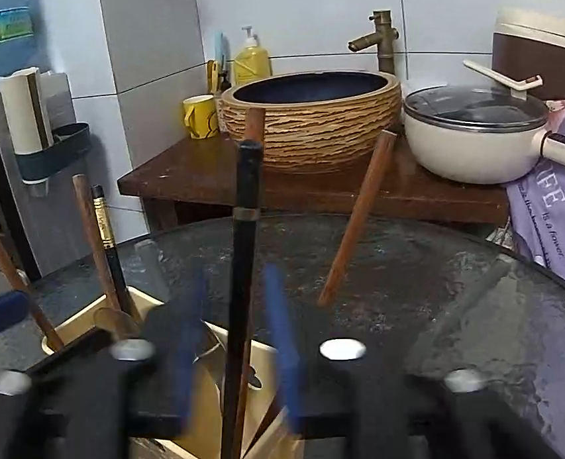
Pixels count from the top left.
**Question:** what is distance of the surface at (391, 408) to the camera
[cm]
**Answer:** About 7.2 centimetres.

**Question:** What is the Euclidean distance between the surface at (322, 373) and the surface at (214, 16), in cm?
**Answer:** Straight line: 119.5 centimetres.

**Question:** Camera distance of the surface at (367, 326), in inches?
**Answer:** Maybe 16.7 inches.

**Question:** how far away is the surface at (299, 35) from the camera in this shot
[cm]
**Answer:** Its depth is about 102.4 centimetres.

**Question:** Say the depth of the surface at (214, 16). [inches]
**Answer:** It's roughly 42.0 inches from the lens.

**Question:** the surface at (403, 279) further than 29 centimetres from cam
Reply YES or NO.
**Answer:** YES.

